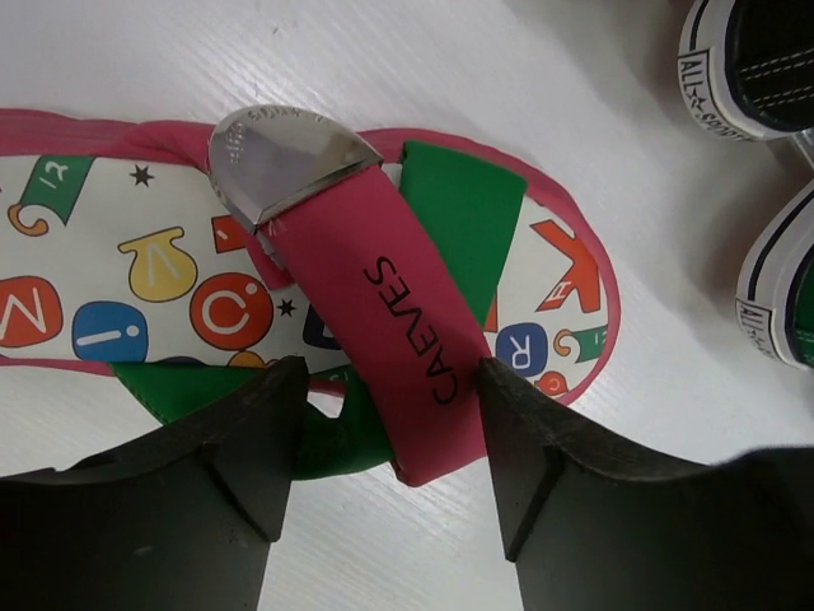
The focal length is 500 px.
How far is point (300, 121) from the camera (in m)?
0.133
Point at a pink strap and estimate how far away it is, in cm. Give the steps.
Position in the image: (369, 267)
Opposite edges: (323, 192), (471, 460)
Span in pixels = √((471 − 323)² + (460 − 192)²) = 306 px
Actual span ≈ 8.6 cm
Distance = focal length × actual span / span in pixels = 500 × 8.6 / 306 = 14.1 cm
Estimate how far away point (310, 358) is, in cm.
17.5
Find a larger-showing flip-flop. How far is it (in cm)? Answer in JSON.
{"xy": [150, 228], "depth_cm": 15.2}
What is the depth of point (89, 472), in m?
0.066
